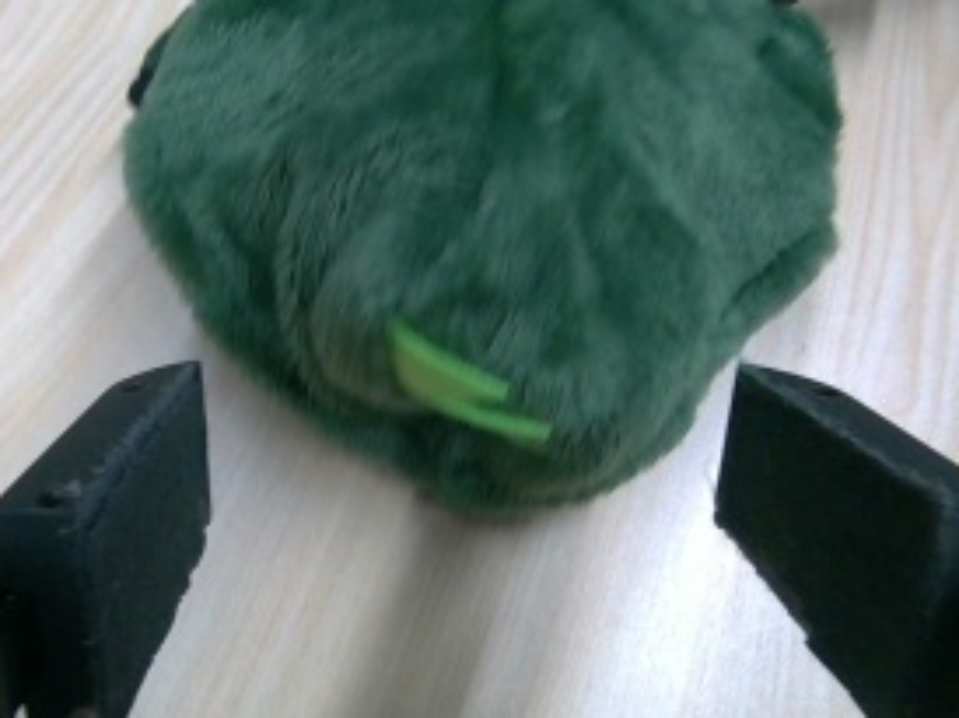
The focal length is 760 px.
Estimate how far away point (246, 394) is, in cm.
17.7
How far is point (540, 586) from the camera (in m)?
0.16
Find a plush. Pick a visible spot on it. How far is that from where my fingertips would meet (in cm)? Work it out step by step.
Where the fingertips would meet: pixel (464, 415), depth ≈ 11.4 cm
Plush: pixel (481, 190), depth ≈ 13.1 cm
Forward = object depth - fingertip depth = 13.1 - 11.4 = 1.7 cm
Right of the fingertips ≈ 0.5 cm
Down from the fingertips ≈ -3.7 cm
Straight-line distance = √(forward² + right² + down²) = √(1.7² + 0.5² + (-3.7)²) = 4.1 cm
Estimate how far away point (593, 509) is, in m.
0.17
